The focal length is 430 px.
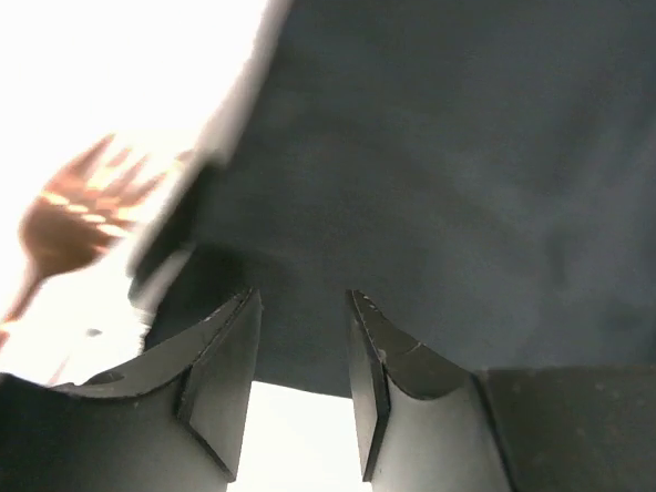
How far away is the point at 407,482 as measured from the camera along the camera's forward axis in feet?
0.218

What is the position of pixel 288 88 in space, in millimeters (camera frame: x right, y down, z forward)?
(-14, -58, 158)

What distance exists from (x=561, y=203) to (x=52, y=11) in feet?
0.866

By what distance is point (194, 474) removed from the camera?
74mm

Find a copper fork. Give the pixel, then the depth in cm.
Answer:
(74, 224), 14.9 cm

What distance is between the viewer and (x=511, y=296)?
27.8 cm

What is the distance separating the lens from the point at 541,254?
0.910 ft

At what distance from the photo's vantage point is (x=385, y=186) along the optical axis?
0.641ft

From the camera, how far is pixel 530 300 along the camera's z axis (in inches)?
11.52

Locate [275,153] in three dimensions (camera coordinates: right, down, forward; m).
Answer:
(-0.020, -0.035, 0.164)

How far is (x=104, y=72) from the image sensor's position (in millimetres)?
139

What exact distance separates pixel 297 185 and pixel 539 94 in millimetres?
142

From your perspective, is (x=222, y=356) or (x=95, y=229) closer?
(x=222, y=356)

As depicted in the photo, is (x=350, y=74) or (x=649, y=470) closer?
(x=649, y=470)

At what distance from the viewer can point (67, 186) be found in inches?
5.69

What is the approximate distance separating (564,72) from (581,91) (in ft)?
0.060

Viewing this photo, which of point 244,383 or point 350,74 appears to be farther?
point 350,74

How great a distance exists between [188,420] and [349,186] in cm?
13.2
